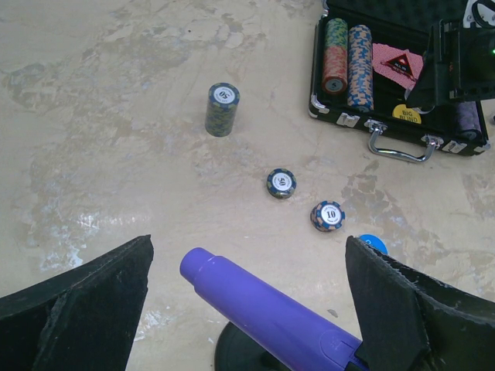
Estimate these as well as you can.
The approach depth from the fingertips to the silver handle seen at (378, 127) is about 31.6 centimetres.
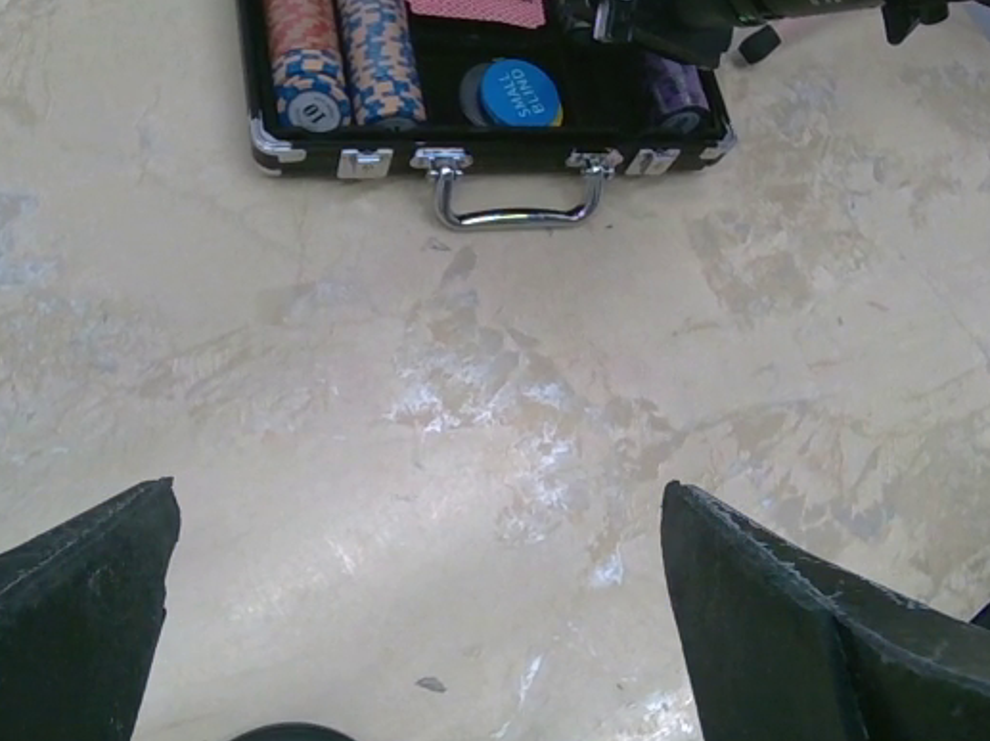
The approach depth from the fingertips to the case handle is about 30.8 centimetres.
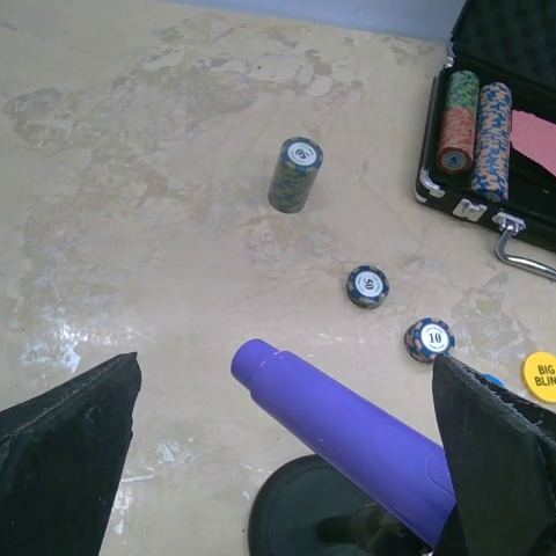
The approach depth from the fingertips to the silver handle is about 30.6 centimetres.
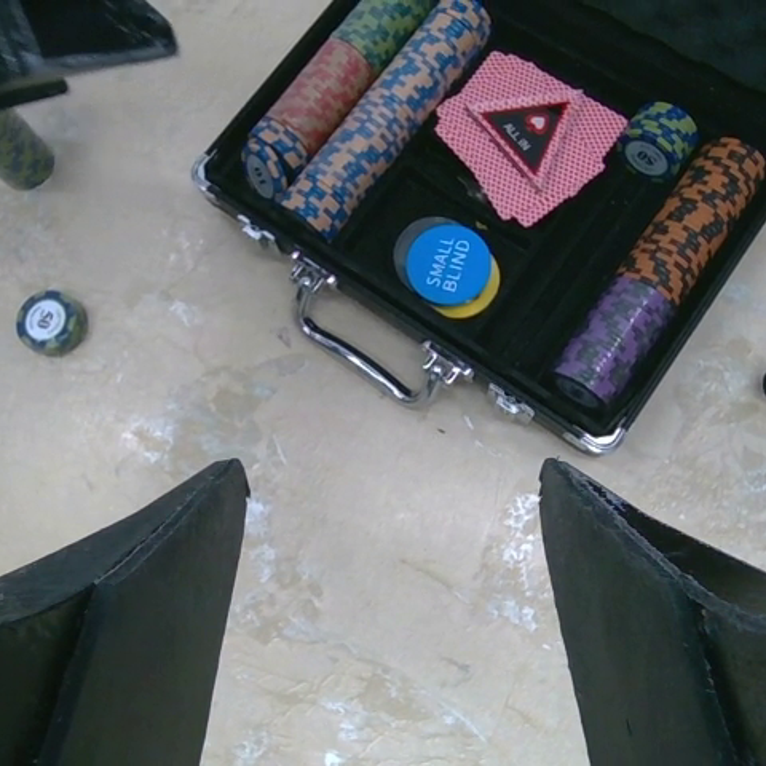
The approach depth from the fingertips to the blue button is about 25.7 centimetres.
